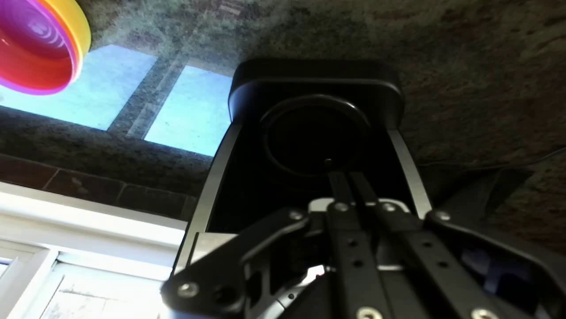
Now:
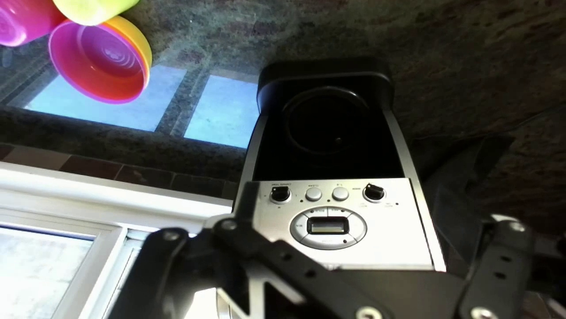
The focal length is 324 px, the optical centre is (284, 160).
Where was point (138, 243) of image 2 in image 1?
[71, 269]
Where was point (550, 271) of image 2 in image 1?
on the gripper
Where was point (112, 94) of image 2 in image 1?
[32, 81]
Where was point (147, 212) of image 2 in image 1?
[85, 232]
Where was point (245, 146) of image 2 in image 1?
[213, 158]
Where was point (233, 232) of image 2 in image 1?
on the gripper
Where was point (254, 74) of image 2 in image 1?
[228, 70]
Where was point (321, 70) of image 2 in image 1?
[315, 72]
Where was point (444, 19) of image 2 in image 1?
[477, 20]
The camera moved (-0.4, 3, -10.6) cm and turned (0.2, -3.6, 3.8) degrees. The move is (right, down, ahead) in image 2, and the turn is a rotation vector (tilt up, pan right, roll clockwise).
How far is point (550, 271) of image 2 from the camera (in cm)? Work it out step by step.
In image 1: it moves with the camera, so can't triangulate
Depth ≈ 11.0 cm
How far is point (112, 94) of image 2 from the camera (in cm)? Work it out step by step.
In image 1: (32, 81)
Lens distortion: small
Corrected for the turn = (32, 81) rotated by (-0.2, 3.6, -3.8) degrees = (59, 101)
Shift in x = 59 − 112 = -53 px
Pixels from centre = 59 − 284 = -225 px
Depth = (focal length × move right − pixels from centre × move ahead) / shift = (324 × (-0.4) − (-225) × (-10.6)) / (-53) = (-129.6 − 2385) / (-53) = -2514.6 / (-53) = 47.4 cm
